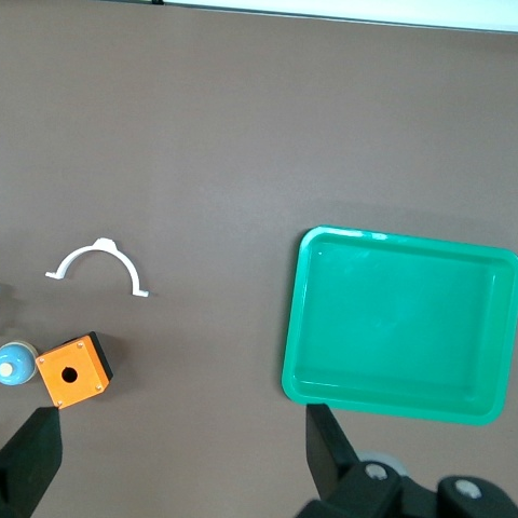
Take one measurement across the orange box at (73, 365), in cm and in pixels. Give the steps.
Actual span: about 7.8 cm
Edge pixels: (64, 345), (87, 397)
Apparent span = sqrt((87 - 64)^2 + (397 - 345)^2) = 57 px
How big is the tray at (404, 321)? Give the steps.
Actual span: about 32.5 cm
Edge pixels: (291, 311), (514, 340)
Apparent span = sqrt((514 - 291)^2 + (340 - 311)^2) = 225 px
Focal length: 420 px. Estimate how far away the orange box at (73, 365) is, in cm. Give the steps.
Depth = focal length * actual span / apparent span = 420 * 7.8 / 57 = 57.5 cm
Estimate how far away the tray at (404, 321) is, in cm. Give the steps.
Depth = focal length * actual span / apparent span = 420 * 32.5 / 225 = 60.7 cm
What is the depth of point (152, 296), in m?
0.630
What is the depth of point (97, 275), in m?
0.628
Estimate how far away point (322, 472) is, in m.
0.126
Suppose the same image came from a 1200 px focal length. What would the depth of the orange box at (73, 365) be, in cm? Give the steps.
Depth = focal length * actual span / apparent span = 1200 * 7.8 / 57 = 164.2 cm
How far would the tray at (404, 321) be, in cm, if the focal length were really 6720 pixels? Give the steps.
Depth = focal length * actual span / apparent span = 6720 * 32.5 / 225 = 970.7 cm
